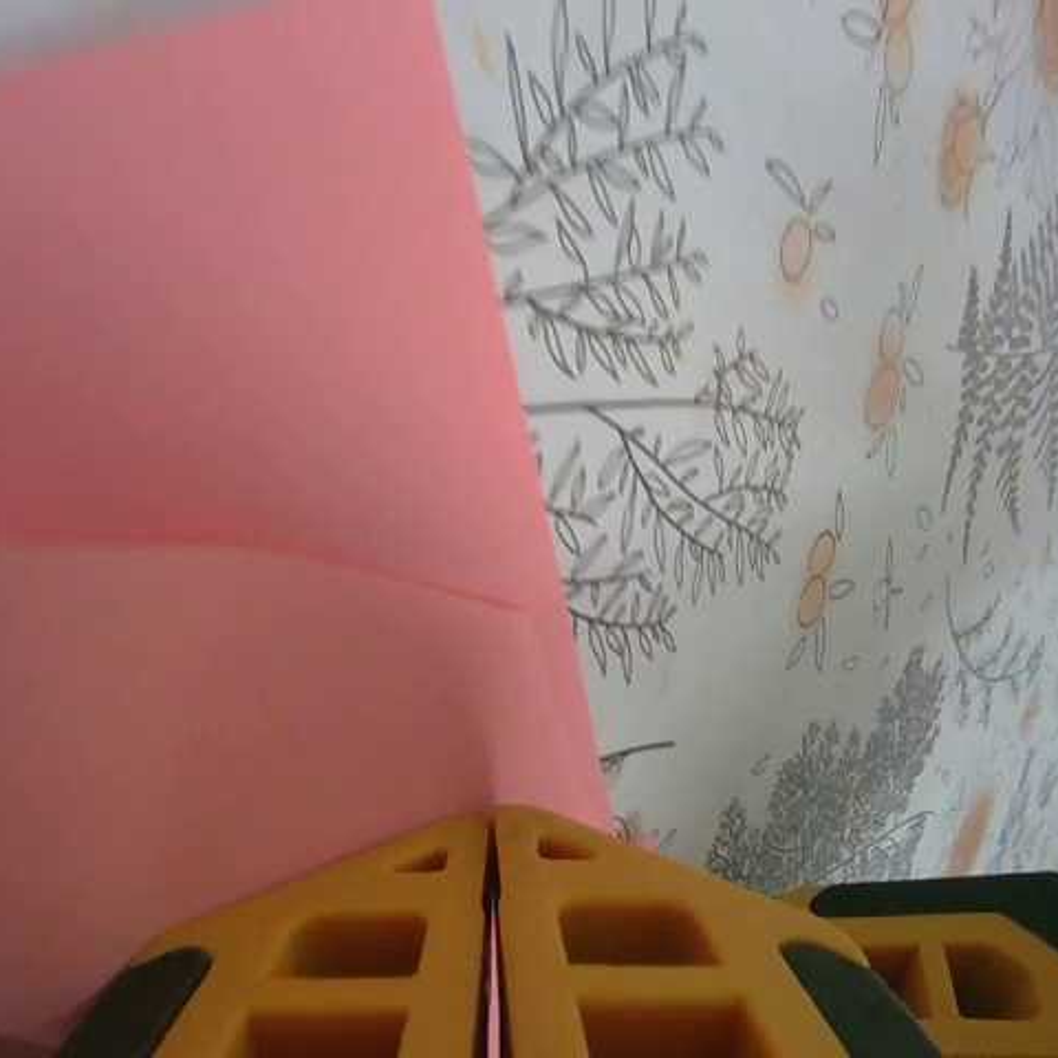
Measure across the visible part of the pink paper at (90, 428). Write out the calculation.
Real span ~ 5.9 cm
Endpoints: (14, 76), (196, 912)
Span in pixels = sqrt((196 - 14)**2 + (912 - 76)**2) = 856 px
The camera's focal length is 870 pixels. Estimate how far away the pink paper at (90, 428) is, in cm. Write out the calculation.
Depth = focal length * real span / span in pixels = 870 * 5.9 / 856 = 6.0 cm
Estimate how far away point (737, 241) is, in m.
0.10
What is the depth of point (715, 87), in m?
0.10
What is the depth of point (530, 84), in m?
0.08
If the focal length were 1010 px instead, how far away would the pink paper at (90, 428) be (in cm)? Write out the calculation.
Depth = focal length * real span / span in pixels = 1010 * 5.9 / 856 = 7.0 cm
